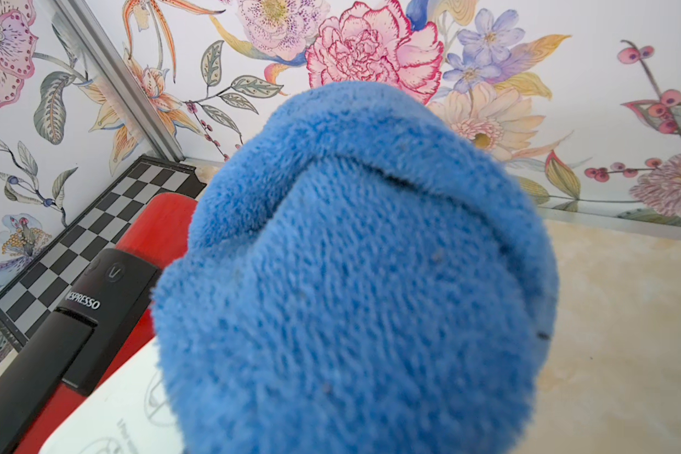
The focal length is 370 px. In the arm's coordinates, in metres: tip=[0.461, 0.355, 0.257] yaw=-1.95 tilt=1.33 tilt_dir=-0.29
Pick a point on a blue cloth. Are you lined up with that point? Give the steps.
Blue cloth: pixel (380, 427)
Spot straight below the gripper: below the picture
Offset right in the picture: about 0.025 m
Offset up in the picture: about -0.019 m, after correcting for the viewing angle (in raw pixels, the point is above the landing spot)
Picture right, in the arm's axes = (cos(yaw), sin(yaw)) = (cos(-1.95), sin(-1.95)) = (-0.370, -0.929)
Picture up, in the arm's axes = (-sin(yaw), cos(yaw)) = (0.929, -0.370)
Move = offset right * picture right + offset up * picture up = 0.025 * (-0.370, -0.929) + (-0.019) * (0.929, -0.370) = (-0.027, -0.016) m
Goal = tip + move = (0.461, 0.355) + (-0.027, -0.016) = (0.434, 0.339) m
Distance to move = sqrt((-0.027)^2 + (-0.016)^2) = 0.031 m
Lined up (within 0.02 m)? 0.031 >= 0.02, so no
